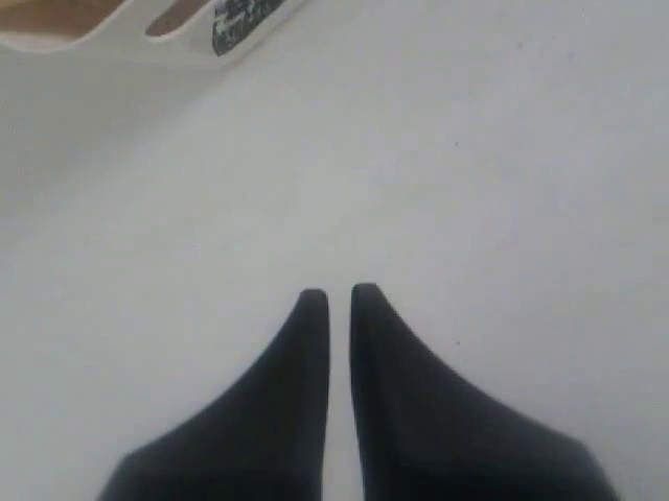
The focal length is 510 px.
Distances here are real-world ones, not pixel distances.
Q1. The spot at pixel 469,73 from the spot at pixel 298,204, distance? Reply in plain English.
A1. The spot at pixel 469,73 and the spot at pixel 298,204 sit about 141mm from each other.

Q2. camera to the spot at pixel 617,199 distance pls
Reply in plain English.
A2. The depth of the spot at pixel 617,199 is 302mm.

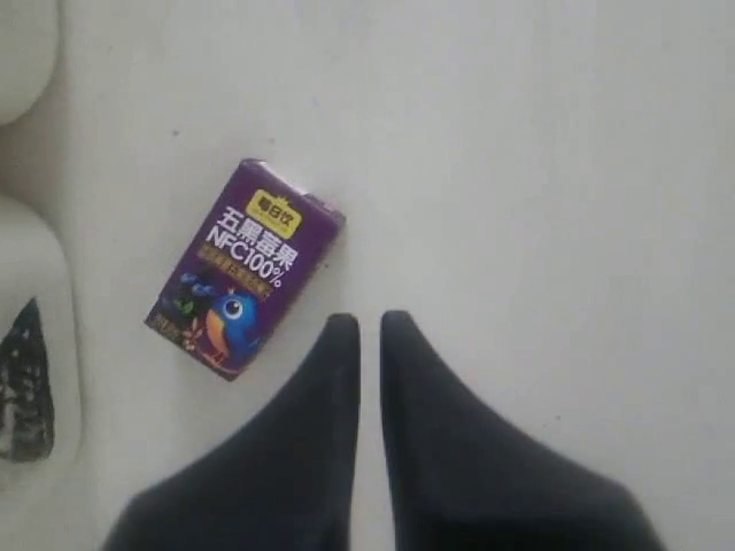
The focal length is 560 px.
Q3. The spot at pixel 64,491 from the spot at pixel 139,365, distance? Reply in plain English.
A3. The spot at pixel 64,491 and the spot at pixel 139,365 sit about 88mm from each other.

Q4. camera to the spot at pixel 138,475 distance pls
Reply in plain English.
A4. The depth of the spot at pixel 138,475 is 307mm.

